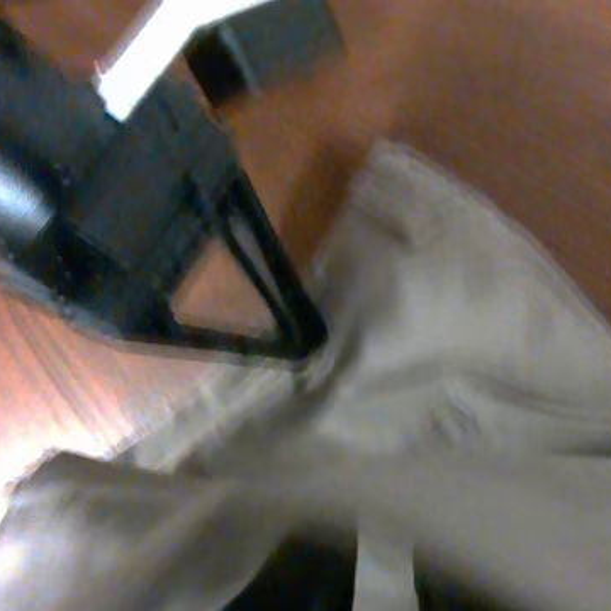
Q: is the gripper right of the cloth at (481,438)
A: No
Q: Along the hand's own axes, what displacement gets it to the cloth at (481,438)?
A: 32mm right, 47mm down, 78mm forward
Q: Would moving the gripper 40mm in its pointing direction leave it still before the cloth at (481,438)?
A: Yes
